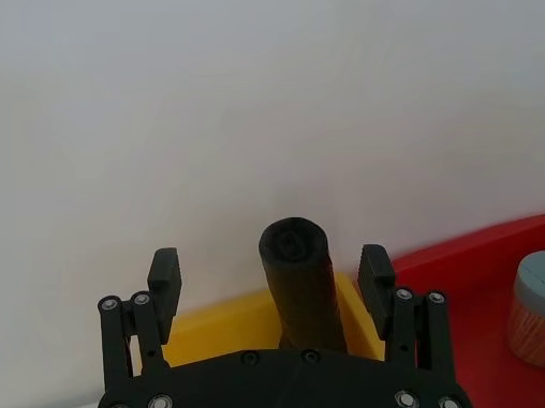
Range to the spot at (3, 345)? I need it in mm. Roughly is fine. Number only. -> 357
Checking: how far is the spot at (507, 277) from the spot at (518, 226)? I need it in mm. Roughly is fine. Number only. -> 52
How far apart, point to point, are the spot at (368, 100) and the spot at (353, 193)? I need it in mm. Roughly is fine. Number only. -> 76
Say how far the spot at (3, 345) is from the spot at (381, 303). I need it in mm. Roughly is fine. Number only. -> 356
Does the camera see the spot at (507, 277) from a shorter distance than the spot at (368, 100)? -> nope
